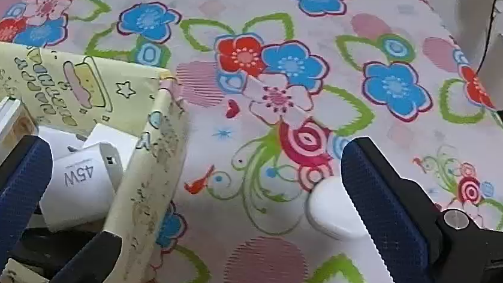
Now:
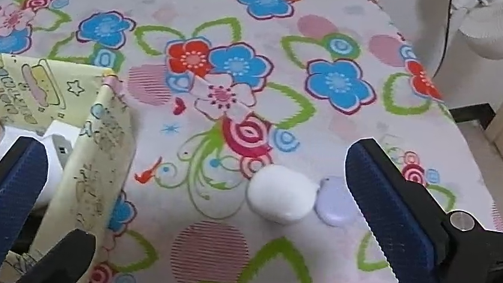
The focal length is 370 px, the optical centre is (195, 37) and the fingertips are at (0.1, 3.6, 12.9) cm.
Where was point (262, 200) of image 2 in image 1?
[322, 214]
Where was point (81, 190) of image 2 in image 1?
[138, 211]
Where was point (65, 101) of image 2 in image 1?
[112, 103]
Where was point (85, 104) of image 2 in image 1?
[137, 109]
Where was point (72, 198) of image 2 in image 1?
[129, 221]
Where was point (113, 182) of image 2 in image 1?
[165, 195]
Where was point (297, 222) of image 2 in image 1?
[357, 238]
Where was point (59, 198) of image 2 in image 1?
[114, 220]
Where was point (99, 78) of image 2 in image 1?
[155, 81]
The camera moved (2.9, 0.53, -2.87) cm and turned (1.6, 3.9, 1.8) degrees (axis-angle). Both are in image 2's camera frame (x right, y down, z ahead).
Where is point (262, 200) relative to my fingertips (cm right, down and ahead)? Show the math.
Same point in image 1: (322, 214)
Lens distortion: too large to triangulate
Estimated depth ≈ 26.1 cm
Right of the camera ≈ 5.1 cm
Down from the camera ≈ 12.6 cm
Offset = (right, down, depth) - fingertips = (5.1, 12.6, 26.1) - (0.1, 3.6, 12.9) = (5.0, 9.0, 13.2) cm
Between the fingers? no
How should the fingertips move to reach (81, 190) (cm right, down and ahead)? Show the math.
Same point in image 1: (138, 211)
Lens distortion: noticeable, but triangulation still works here
Corrected for the turn = (138, 211) rotated by (-1.6, -3.9, -1.8) degrees = (117, 228)
Parallax in y = 228 - 190 = 38 px
Pixels from centre = 228 - 37 = 191 px
Depth = (focal length × move down - pixels from centre × move ahead) / parallax = (370 × 0.53 - 191 × (-2.87)) / 38 = (196.1 - (-548.17)) / 38 = 744.27 / 38 = 19.6 cm
Right of the camera ≈ -6.6 cm
Down from the camera ≈ 9.0 cm
Offset = (right, down, depth) - fingertips = (-6.6, 9.0, 19.6) - (0.1, 3.6, 12.9) = (-6.7, 5.4, 6.7) cm
Between the fingers? no
